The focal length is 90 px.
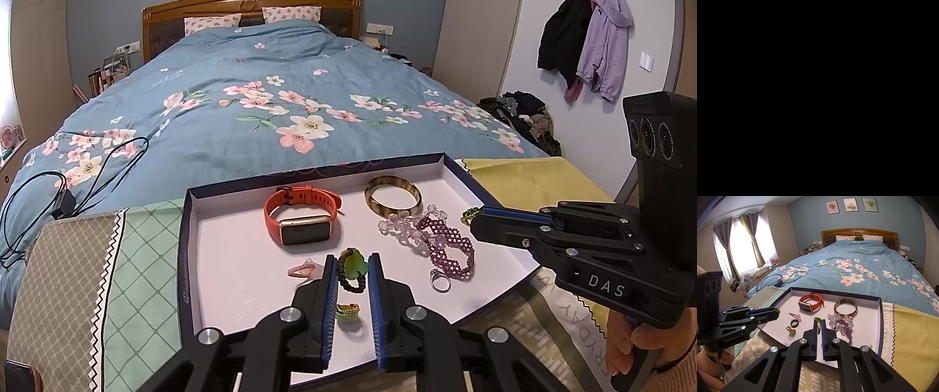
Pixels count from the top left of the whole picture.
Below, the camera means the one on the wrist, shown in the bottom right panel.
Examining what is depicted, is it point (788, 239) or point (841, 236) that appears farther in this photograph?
point (788, 239)

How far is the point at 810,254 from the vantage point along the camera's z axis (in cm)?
129.0

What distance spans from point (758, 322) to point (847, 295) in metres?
0.217

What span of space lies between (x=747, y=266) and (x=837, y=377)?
2.666m

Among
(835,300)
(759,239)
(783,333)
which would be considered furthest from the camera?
(759,239)

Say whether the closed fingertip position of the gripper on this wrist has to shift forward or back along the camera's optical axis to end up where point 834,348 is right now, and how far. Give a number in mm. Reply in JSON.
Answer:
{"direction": "back", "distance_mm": 55}

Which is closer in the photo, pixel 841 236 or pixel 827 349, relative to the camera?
pixel 827 349

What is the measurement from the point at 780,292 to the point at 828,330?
1.075ft

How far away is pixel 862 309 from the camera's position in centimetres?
22.0

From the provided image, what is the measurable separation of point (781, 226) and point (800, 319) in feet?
9.142

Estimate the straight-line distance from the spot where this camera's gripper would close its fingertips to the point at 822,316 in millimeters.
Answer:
103

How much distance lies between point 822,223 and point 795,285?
2.194 meters

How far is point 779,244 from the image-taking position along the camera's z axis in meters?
1.981

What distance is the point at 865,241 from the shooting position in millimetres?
1313

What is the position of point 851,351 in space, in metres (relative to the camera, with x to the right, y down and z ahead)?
(0.026, 0.041, 0.063)

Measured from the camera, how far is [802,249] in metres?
2.526

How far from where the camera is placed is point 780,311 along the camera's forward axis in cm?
27.4

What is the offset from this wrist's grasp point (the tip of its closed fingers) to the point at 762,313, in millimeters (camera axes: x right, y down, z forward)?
(-93, -15, 5)

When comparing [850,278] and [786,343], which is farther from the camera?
[850,278]

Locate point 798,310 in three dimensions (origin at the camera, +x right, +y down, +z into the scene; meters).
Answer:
(-0.057, 0.030, 0.263)

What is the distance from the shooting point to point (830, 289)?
1.472 ft

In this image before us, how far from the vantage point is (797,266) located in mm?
1013

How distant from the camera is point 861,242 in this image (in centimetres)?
135.2

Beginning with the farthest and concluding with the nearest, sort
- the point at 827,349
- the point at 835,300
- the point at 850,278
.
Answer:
1. the point at 850,278
2. the point at 835,300
3. the point at 827,349

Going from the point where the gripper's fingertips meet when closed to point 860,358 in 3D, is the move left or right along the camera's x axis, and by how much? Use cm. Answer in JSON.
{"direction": "right", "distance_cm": 3.3}

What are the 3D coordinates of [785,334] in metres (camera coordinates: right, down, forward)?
(-0.079, 0.082, 0.204)

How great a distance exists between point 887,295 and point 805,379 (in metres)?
0.429
